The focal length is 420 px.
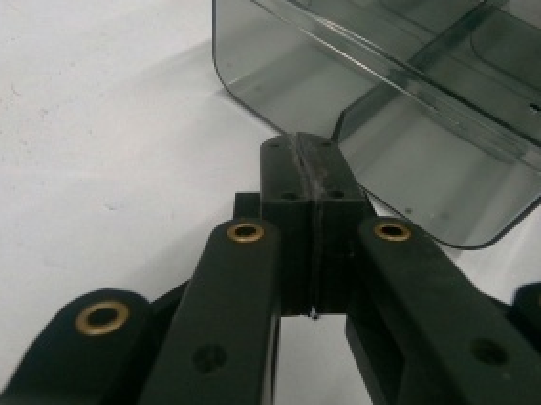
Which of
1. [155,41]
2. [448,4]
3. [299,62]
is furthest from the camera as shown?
[448,4]

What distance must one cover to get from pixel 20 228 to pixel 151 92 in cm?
7.2

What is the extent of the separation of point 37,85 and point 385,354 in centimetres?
15.5

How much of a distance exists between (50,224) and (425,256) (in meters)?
0.106

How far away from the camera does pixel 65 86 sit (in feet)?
0.518

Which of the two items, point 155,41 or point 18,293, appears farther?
point 155,41

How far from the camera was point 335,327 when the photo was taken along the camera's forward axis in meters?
0.117

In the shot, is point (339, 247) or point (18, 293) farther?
point (18, 293)

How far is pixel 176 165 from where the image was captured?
0.144 meters

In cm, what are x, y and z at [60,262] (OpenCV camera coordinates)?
(-5.9, 1.7, 11.6)

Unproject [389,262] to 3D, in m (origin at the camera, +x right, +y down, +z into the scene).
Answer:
(0.020, 0.010, 0.068)

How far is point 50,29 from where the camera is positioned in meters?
0.177

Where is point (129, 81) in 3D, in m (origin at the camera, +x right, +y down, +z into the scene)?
(-0.057, -0.049, 0.165)

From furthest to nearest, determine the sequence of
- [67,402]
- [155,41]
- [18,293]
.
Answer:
[155,41], [18,293], [67,402]

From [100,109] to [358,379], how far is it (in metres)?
0.127

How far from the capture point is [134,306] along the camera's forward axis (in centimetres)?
6.3

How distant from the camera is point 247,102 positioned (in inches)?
6.39

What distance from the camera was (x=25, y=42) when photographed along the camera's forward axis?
0.555 ft

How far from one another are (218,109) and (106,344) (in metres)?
0.121

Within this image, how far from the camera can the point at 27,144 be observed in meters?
0.139

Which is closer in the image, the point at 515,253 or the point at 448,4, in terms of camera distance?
the point at 515,253

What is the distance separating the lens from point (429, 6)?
0.751 ft

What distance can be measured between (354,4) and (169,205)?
0.495 feet
